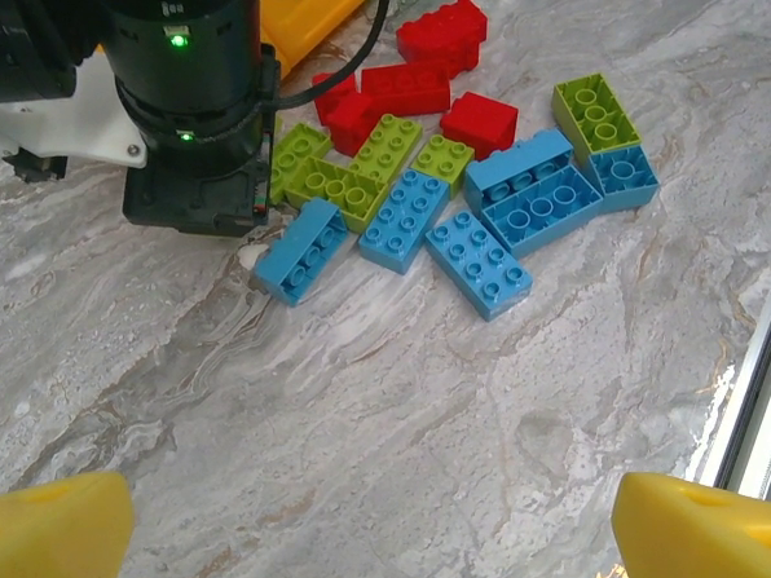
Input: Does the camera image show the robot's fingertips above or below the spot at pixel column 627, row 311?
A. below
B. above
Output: A
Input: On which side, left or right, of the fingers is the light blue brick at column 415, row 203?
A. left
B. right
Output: B
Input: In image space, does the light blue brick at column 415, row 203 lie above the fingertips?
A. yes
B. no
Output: A
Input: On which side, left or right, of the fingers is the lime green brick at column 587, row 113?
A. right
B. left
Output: A
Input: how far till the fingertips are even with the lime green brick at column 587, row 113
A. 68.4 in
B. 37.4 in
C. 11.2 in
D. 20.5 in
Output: C
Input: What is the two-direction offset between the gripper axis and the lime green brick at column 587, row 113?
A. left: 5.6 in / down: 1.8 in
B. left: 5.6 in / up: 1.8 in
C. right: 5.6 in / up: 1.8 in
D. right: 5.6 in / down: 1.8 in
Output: C
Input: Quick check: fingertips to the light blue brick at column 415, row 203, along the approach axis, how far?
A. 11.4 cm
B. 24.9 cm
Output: B
